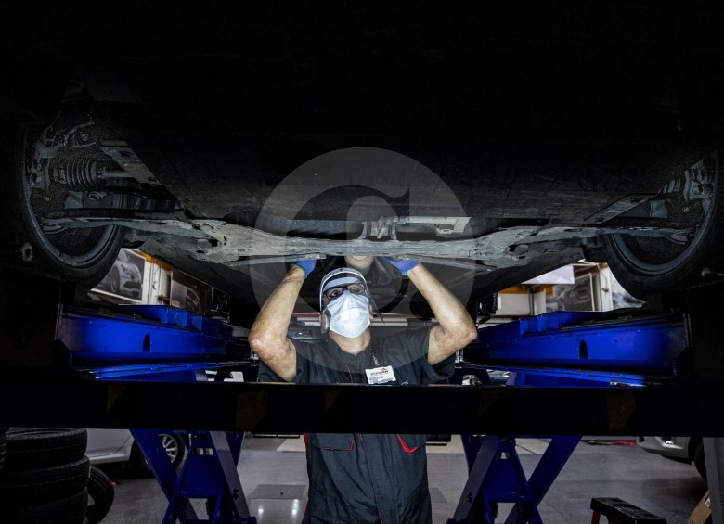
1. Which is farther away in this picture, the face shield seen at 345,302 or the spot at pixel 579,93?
The face shield seen at 345,302
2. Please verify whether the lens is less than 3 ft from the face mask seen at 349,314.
No
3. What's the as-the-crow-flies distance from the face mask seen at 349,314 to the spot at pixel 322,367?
Approx. 0.8 ft
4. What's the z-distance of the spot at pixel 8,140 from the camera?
Approx. 4.4 ft
